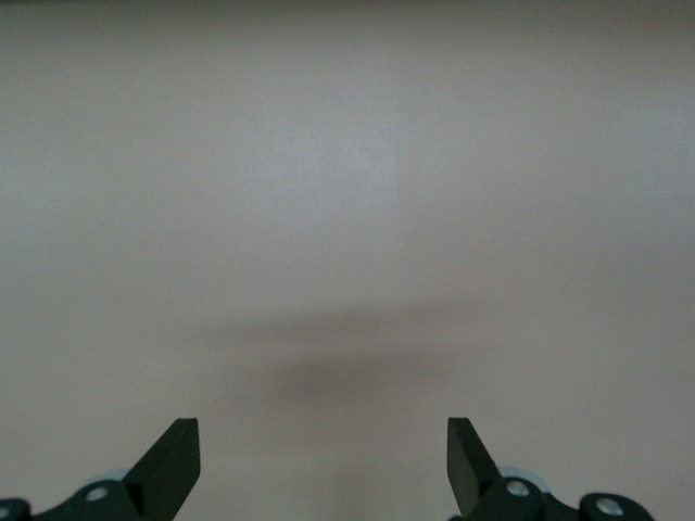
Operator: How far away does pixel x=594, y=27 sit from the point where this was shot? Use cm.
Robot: Close to 58.7 cm.
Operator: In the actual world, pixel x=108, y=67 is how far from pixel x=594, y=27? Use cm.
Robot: I'd say 68.3 cm.
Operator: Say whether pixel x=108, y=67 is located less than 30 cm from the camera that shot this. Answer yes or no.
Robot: no
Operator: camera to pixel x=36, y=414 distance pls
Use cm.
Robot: 62.7 cm, roughly.
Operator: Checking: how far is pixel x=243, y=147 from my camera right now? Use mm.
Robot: Roughly 595 mm.
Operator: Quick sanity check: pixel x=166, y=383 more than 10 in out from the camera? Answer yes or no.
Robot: yes
